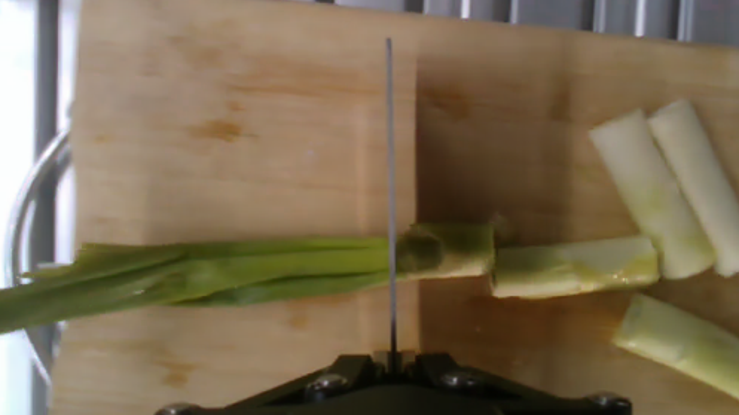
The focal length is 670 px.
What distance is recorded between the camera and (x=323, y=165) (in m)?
0.28

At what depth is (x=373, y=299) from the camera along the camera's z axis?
0.941ft

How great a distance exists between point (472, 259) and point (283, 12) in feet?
0.41

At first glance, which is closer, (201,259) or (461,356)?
(201,259)

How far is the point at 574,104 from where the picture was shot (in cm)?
27.6

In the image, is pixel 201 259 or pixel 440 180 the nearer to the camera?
pixel 201 259

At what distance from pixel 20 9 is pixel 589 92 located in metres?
0.24

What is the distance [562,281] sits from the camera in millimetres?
274

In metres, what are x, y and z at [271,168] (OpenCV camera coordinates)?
(-0.041, -0.016, 0.281)

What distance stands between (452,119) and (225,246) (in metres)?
0.11

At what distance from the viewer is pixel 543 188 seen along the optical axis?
28.0 cm

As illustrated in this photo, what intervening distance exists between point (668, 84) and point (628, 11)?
39 millimetres

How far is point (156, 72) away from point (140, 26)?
19 mm

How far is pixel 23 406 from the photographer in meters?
0.31

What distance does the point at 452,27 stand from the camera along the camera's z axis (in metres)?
0.27

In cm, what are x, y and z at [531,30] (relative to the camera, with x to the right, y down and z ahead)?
(6.8, -7.4, 27.4)

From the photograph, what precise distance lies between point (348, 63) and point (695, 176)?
0.15 metres

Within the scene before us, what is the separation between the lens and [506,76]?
276mm

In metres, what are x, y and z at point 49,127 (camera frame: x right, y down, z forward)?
(-0.137, -0.035, 0.296)

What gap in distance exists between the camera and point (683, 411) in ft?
0.96
